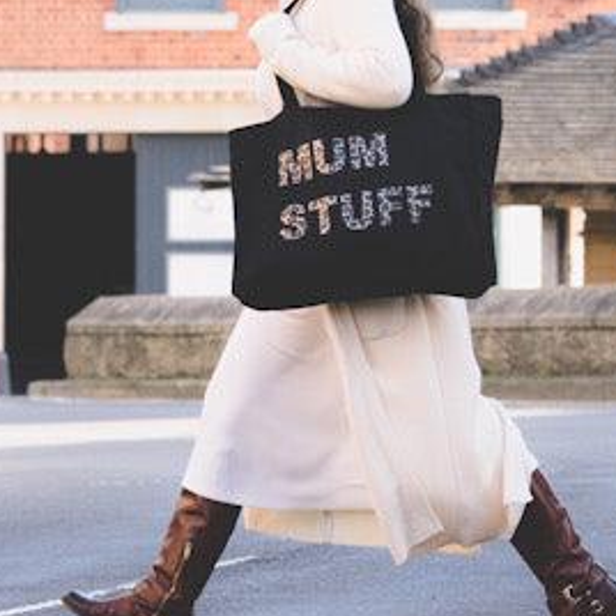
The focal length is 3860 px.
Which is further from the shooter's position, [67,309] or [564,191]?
[67,309]

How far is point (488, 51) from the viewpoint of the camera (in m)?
40.9

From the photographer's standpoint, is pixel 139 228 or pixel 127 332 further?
pixel 139 228

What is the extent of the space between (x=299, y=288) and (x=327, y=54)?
54 centimetres

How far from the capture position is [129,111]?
40.9m

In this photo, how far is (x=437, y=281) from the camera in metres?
8.05

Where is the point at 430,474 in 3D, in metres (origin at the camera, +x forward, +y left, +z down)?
(8.05, -0.26, 0.35)

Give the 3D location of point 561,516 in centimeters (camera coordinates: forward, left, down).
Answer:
(833, -55, 45)

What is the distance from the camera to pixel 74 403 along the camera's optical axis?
28060 millimetres

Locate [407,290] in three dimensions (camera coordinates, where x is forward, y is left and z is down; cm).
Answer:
(804, -21, -4)

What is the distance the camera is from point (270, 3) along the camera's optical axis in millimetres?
41032

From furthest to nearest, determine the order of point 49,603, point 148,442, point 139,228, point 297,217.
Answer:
point 139,228 > point 148,442 > point 49,603 > point 297,217

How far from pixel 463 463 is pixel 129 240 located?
1416 inches

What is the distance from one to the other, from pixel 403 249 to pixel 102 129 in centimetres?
3298

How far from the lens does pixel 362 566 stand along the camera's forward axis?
36.5 feet

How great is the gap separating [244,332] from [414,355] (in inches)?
15.4

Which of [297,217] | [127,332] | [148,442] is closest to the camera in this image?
[297,217]

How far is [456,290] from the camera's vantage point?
8.05 meters

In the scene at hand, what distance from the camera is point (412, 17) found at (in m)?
8.40

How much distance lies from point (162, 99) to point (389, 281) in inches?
1296

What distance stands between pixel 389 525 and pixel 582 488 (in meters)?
6.66

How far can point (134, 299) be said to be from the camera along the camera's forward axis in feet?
98.6

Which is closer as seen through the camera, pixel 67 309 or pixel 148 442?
pixel 148 442
